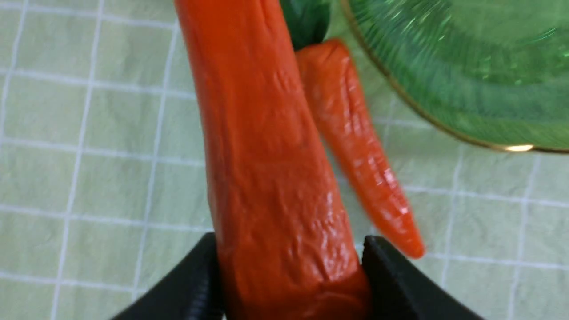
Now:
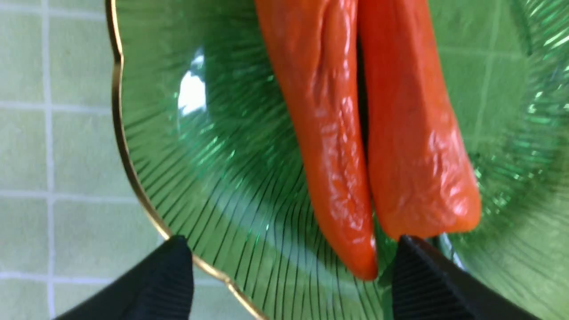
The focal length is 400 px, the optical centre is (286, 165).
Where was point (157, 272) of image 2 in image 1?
on the gripper
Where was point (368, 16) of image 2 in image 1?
out of view
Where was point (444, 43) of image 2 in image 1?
out of view
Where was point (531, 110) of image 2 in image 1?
out of view
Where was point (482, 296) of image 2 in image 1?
on the gripper
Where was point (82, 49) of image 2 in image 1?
out of view
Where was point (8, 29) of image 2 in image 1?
out of view
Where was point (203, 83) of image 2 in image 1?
out of view
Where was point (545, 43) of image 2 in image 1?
out of view
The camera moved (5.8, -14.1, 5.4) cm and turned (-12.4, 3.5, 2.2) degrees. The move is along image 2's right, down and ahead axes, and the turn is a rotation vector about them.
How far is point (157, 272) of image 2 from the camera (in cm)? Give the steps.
Match in image 1: it moves with the camera, so can't triangulate
Depth ≈ 9.1 cm
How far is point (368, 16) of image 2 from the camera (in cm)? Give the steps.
Match in image 1: out of view, so can't triangulate
Depth ≈ 14.5 cm
